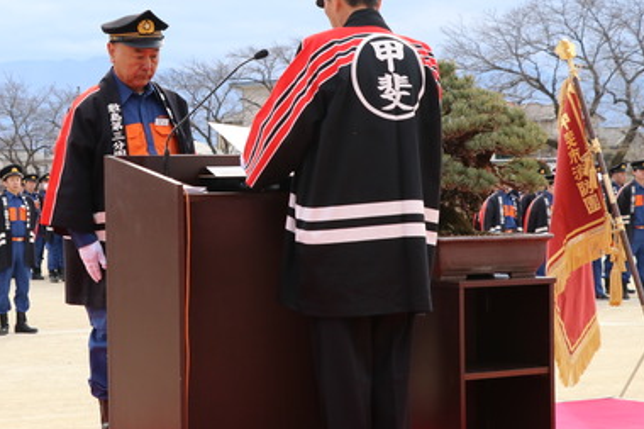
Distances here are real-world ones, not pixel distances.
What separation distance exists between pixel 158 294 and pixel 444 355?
1301 millimetres

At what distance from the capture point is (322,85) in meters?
4.70

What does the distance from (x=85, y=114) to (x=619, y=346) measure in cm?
844

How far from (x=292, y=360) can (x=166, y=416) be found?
0.63 meters

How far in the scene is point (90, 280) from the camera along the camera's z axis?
559 centimetres

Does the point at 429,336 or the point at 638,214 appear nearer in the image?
the point at 429,336

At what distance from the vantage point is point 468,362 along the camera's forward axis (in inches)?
230

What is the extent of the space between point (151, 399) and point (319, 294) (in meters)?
0.74

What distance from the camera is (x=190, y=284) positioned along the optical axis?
190 inches

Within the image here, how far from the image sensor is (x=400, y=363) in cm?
491

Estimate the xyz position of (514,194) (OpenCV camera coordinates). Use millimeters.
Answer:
(2912, -310, 20314)

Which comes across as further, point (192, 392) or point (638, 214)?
point (638, 214)

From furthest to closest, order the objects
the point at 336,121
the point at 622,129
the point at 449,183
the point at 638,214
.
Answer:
the point at 622,129
the point at 638,214
the point at 449,183
the point at 336,121

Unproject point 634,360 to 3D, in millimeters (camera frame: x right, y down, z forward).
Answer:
(2756, 1286, 11907)

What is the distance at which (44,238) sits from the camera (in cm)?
2306

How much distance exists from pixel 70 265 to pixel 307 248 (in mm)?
1438

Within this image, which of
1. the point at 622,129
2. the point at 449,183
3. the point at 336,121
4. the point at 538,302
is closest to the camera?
the point at 336,121

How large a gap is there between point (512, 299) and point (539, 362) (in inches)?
12.5

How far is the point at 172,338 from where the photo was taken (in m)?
4.73

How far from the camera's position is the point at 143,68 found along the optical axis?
5640 mm

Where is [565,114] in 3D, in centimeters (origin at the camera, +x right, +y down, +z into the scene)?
(145, -60, 803)

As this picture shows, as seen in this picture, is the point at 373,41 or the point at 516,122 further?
the point at 516,122

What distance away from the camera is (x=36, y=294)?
72.5ft
